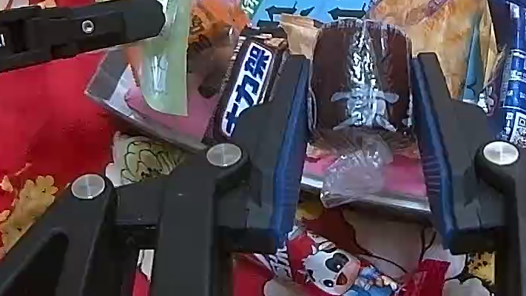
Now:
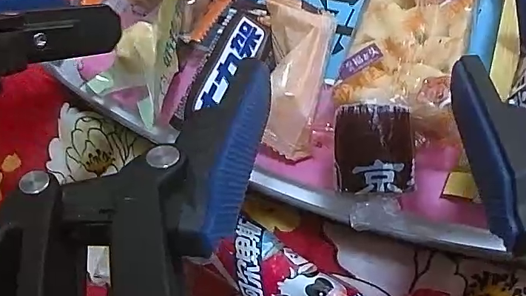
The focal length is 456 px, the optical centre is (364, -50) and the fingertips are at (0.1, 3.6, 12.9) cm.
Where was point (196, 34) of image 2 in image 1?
[225, 59]
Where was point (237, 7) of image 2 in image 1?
[247, 34]
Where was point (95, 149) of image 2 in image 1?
[146, 167]
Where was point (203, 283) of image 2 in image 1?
[243, 270]
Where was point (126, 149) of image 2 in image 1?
[173, 162]
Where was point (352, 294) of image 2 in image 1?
[365, 265]
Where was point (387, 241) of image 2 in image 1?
[397, 221]
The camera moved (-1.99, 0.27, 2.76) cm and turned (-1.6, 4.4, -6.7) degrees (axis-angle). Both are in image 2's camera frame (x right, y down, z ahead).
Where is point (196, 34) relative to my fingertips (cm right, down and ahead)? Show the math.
Same point in image 1: (225, 59)
Lens distortion: too large to triangulate
Estimated depth ≈ 21.1 cm
Right of the camera ≈ -8.3 cm
Down from the camera ≈ 4.1 cm
From the fingertips = (right, down, depth) - fingertips = (-8.3, 4.1, 21.1) - (0.1, 3.6, 12.9) = (-8.4, 0.5, 8.2) cm
Would closing now pinch that exact spot? no
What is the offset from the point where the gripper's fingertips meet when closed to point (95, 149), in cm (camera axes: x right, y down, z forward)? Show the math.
Same point in image 1: (146, 167)
Lens distortion: too large to triangulate
Estimated depth ≈ 18.6 cm
Right of the camera ≈ -13.7 cm
Down from the camera ≈ 10.1 cm
From the fingertips = (right, down, depth) - fingertips = (-13.7, 10.1, 18.6) - (0.1, 3.6, 12.9) = (-13.8, 6.5, 5.7) cm
Would closing now pinch that exact spot? no
